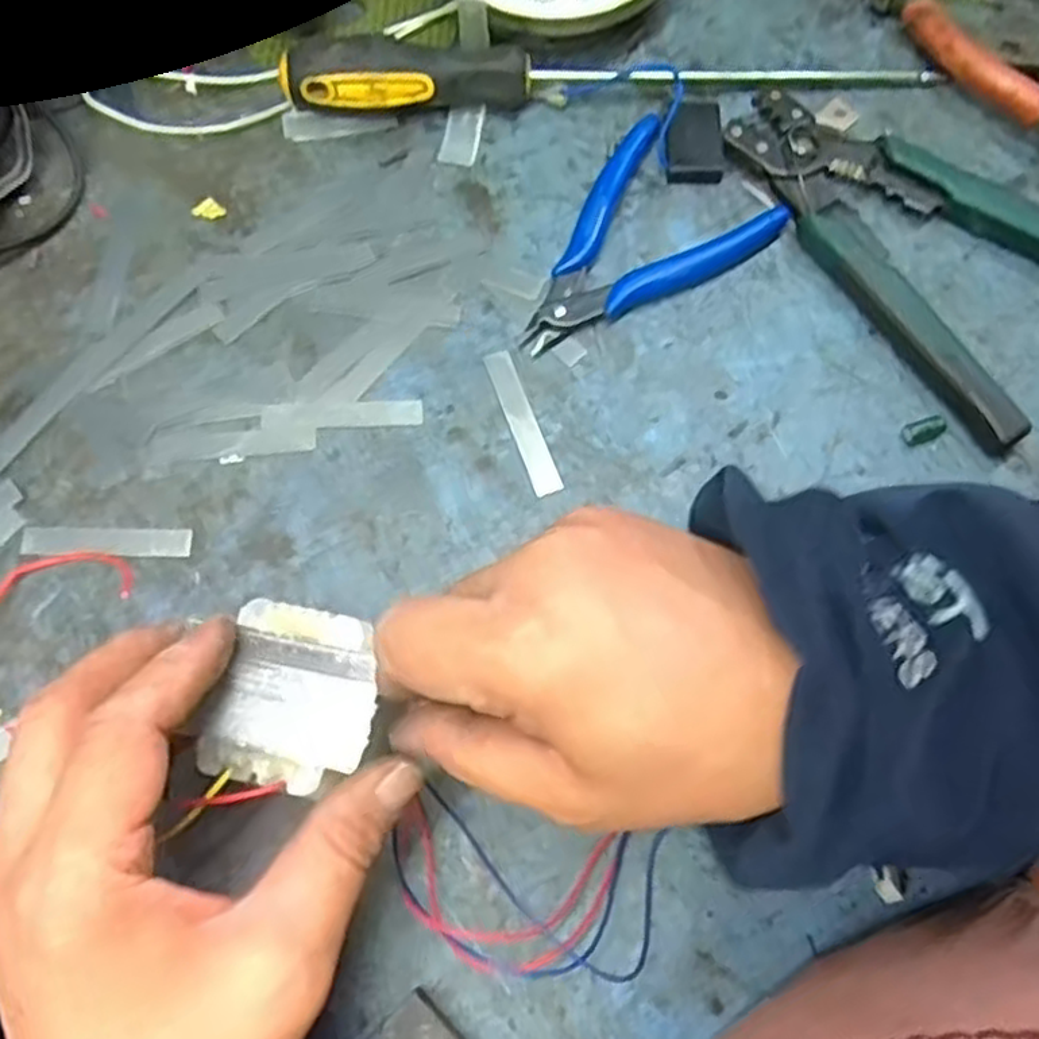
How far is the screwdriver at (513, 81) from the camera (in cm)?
40.6
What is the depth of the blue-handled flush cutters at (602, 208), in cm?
38.4
